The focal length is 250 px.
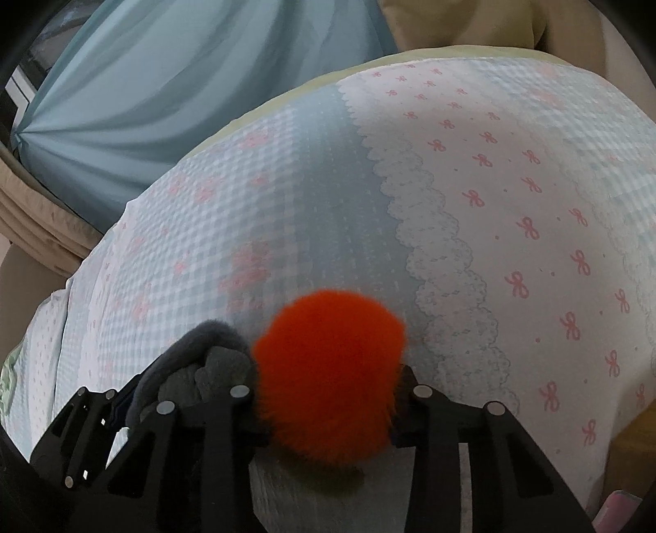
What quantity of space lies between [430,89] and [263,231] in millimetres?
227

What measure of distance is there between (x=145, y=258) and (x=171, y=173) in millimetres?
199

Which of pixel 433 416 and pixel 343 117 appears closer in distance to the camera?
pixel 433 416

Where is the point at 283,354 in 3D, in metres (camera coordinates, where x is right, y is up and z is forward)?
(-0.016, -0.027, 0.086)

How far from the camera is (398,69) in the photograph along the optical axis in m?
0.231

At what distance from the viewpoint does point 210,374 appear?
99mm

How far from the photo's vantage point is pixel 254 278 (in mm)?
167

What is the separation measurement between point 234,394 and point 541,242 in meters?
0.164

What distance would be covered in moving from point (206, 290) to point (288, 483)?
15.0 cm

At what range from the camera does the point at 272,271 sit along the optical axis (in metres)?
0.163

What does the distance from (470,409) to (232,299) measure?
155mm

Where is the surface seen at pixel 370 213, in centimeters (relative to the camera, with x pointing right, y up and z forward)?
(2.7, 4.1, 15.3)

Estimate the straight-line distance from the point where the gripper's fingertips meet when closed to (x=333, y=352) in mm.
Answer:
49

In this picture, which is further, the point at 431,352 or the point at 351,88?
the point at 351,88

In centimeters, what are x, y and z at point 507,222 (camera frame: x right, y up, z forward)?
(10.2, 3.2, 11.3)

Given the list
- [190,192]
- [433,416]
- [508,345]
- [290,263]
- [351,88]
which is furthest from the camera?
[190,192]

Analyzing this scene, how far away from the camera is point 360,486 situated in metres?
0.088

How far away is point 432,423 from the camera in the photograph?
0.202 ft

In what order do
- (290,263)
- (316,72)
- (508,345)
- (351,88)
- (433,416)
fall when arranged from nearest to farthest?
(433,416), (508,345), (290,263), (351,88), (316,72)

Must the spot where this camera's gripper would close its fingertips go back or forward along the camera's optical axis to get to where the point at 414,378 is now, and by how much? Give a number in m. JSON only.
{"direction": "back", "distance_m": 0.042}

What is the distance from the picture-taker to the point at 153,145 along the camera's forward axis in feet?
1.756

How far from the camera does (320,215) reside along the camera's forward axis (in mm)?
169

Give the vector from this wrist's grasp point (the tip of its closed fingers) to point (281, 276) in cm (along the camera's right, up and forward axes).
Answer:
(-3.1, 3.8, 2.9)

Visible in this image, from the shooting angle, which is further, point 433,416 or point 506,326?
point 506,326

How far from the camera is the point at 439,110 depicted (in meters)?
0.172

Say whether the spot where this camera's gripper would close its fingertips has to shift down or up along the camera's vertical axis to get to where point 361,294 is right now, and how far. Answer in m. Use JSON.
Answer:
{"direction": "up", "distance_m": 0.028}

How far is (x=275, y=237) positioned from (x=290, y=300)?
53 mm
